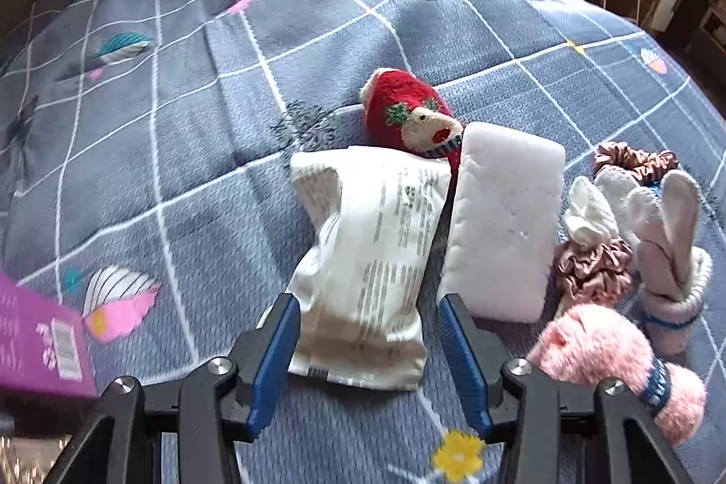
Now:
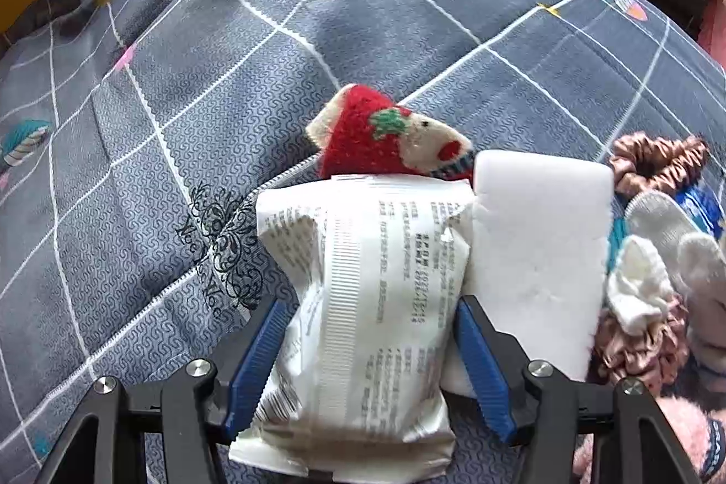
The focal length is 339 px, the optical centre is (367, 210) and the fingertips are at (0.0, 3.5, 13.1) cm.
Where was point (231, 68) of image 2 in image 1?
[329, 31]
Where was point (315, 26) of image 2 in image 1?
[398, 17]
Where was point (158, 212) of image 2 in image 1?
[257, 113]
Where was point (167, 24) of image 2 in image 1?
out of view
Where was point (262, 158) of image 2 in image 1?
[349, 91]
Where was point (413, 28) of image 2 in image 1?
[467, 37]
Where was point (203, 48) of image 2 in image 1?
[308, 13]
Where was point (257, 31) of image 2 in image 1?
[353, 11]
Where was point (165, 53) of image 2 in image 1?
[277, 9]
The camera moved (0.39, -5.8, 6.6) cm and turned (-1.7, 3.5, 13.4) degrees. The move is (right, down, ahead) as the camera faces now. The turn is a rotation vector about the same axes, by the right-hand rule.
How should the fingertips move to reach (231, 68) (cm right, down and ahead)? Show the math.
Same point in image 1: (329, 31)
Lens distortion: too large to triangulate
Depth ≈ 19.5 cm
Right of the camera ≈ -8.9 cm
Down from the camera ≈ -9.3 cm
Offset = (right, down, depth) - fingertips = (-8.9, -9.3, 19.5) - (0.0, 3.5, 13.1) = (-8.9, -12.8, 6.4) cm
Would closing now pinch that exact spot? no
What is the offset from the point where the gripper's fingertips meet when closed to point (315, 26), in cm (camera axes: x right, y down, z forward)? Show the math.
Same point in image 1: (398, 17)
Lens distortion: too large to triangulate
Depth ≈ 19.0 cm
Right of the camera ≈ -3.3 cm
Down from the camera ≈ -11.6 cm
Offset = (right, down, depth) - fingertips = (-3.3, -11.6, 19.0) - (0.0, 3.5, 13.1) = (-3.3, -15.1, 5.9) cm
Would closing now pinch that exact spot? no
